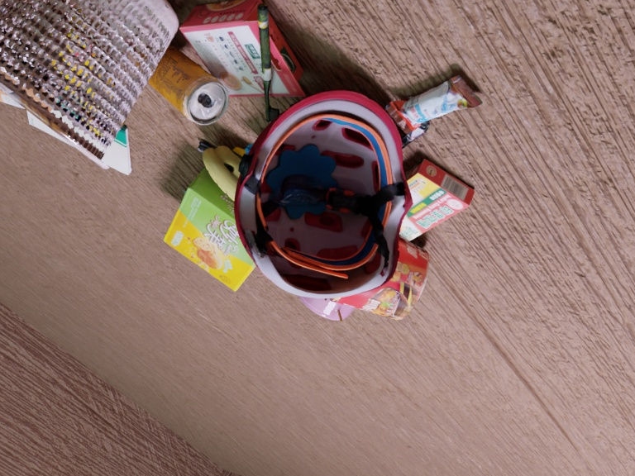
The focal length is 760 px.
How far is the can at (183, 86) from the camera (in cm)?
92.9
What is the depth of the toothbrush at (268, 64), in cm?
83.5
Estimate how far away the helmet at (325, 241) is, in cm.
90.5
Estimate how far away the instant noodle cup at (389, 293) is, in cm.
107.4
